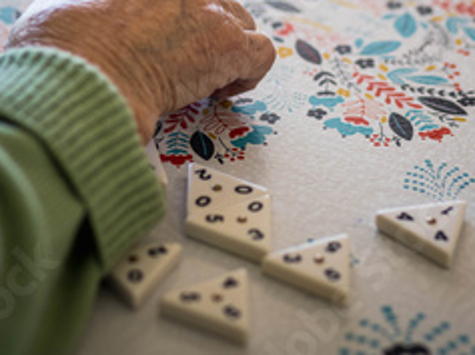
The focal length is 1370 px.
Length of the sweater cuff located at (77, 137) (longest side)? About 8.2 centimeters
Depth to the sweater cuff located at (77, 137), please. About 48.5 centimeters
